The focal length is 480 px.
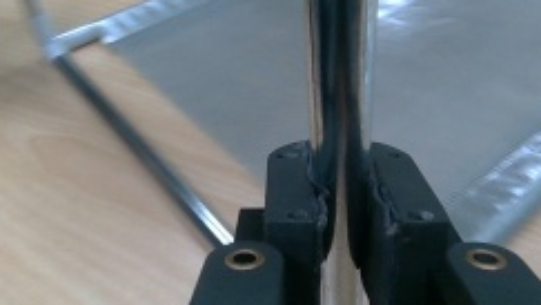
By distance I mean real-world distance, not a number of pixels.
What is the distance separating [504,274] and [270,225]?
3.5 centimetres

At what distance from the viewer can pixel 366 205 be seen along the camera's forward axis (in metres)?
0.09

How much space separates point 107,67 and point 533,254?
0.803 feet

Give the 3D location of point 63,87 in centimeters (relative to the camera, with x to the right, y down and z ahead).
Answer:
(-11.8, -3.7, 28.3)

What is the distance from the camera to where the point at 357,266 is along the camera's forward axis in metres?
0.09

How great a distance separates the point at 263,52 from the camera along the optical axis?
0.926 ft

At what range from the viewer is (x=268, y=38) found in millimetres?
291

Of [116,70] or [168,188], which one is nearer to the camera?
[168,188]

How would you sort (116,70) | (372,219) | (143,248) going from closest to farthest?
(372,219)
(143,248)
(116,70)

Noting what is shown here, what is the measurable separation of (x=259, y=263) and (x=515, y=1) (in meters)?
0.28

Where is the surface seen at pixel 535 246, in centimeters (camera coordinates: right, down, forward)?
(9.4, 3.3, 16.4)

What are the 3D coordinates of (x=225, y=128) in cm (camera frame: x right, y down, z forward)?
(-2.1, -1.2, 23.6)

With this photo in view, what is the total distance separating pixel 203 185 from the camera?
0.687 feet

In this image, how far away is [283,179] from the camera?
0.09m

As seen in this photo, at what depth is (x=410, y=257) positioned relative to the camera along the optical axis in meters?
0.07

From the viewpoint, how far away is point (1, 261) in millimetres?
194

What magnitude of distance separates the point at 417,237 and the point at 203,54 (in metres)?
0.23

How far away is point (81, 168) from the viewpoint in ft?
0.75

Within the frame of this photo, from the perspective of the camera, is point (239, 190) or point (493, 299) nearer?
point (493, 299)

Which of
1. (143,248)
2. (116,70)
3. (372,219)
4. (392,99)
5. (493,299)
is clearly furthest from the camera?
(116,70)

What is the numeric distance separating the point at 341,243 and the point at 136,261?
0.389ft

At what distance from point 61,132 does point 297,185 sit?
0.20 m
